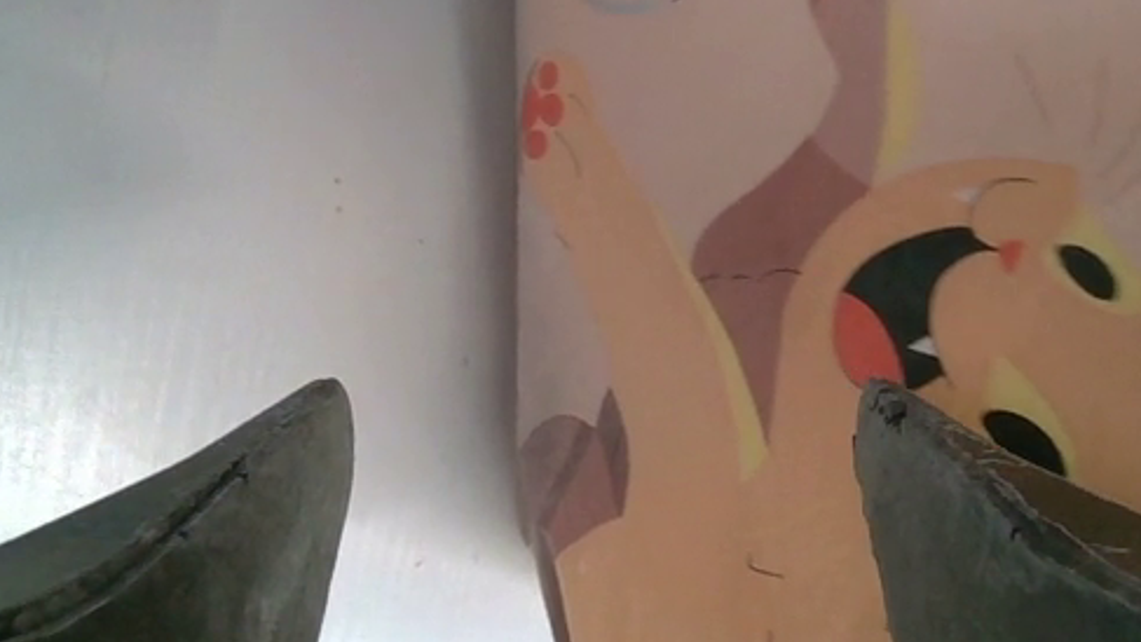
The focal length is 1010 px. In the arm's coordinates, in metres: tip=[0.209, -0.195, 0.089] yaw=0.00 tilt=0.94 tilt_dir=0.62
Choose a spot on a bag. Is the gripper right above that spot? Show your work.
Bag: at (1057, 29)
Spot straight below the gripper: (290, 263)
Gap right in the picture ~ 0.016 m
Gap up in the picture ~ 0.058 m
Picture right, in the arm's axes = (cos(yaw), sin(yaw)) = (cos(0.00), sin(0.00)) = (1.000, 0.000)
Picture up, in the arm's axes = (-sin(yaw), cos(yaw)) = (0.000, 1.000)
Move = gap right * picture right + gap up * picture up = 0.016 * (1.000, 0.000) + 0.058 * (0.000, 1.000) = (0.016, 0.058) m
New position = tip + move = (0.209, -0.195) + (0.016, 0.058) = (0.225, -0.137) m
Distance to move = sqrt(0.016**2 + 0.058**2) = 0.060 m
Lined up (within 0.02 m)? 0.060 >= 0.02, so no
